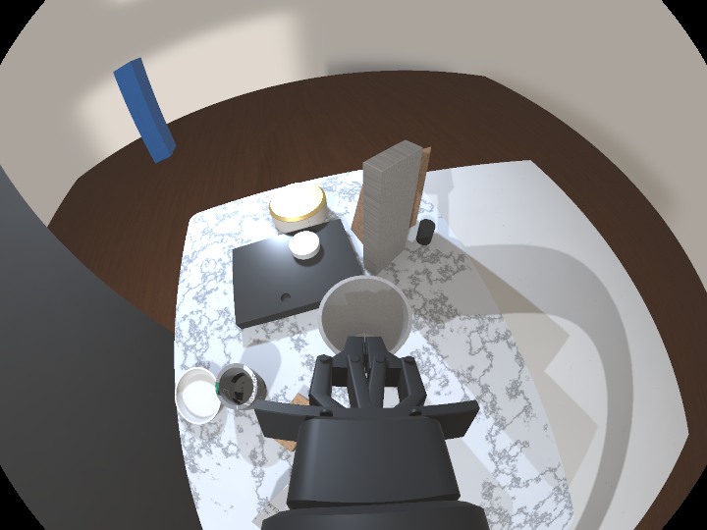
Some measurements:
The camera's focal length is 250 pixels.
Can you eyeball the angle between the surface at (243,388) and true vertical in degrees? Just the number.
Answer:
90
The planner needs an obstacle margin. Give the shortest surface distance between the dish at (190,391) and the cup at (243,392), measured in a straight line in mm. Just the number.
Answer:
8
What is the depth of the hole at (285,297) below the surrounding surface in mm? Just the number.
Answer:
3
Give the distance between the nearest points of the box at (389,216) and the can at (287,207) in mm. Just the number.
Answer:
92
